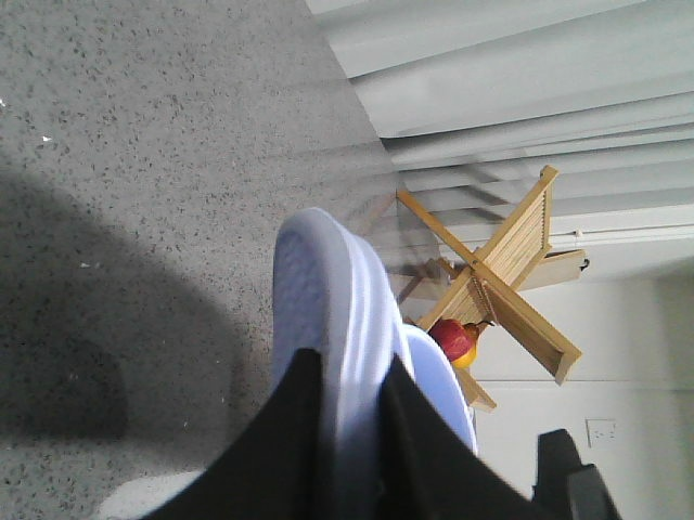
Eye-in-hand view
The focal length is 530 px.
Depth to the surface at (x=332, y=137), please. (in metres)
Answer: approx. 0.647m
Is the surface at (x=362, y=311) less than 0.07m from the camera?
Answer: no
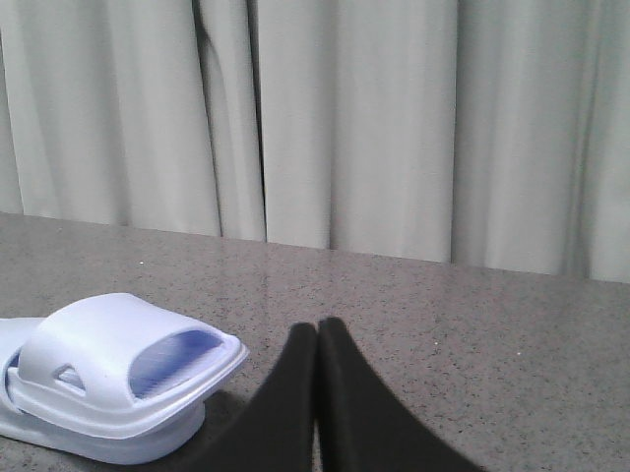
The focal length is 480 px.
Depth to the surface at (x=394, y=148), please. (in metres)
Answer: approx. 0.629m
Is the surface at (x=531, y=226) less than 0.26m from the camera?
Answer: no
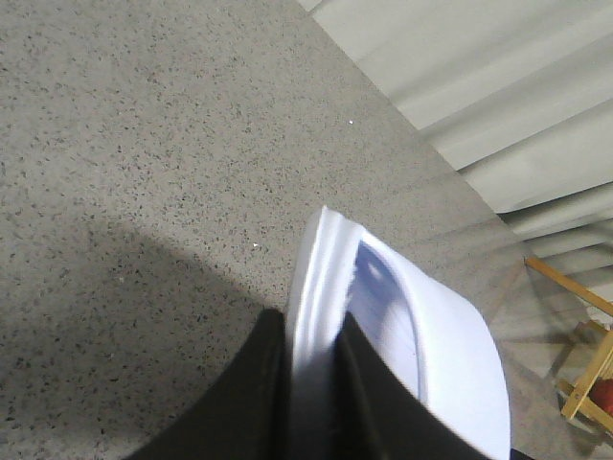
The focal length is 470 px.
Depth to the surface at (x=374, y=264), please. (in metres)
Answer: approx. 0.137m
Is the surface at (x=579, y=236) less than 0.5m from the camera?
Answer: no
